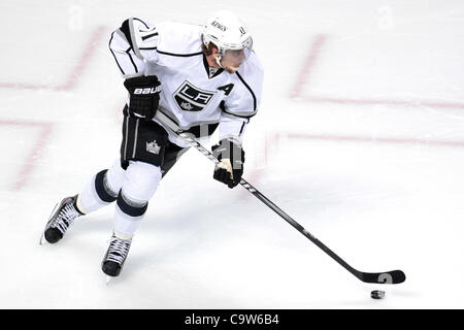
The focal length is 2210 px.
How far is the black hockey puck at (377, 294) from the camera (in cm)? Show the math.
Edge pixels: (370, 294), (385, 294)
True span ~ 5.9 cm
Span in the image = 385 - 370 = 15 px
Depth = focal length * true span / span in the image = 2210 * 5.9 / 15 = 869.3 cm
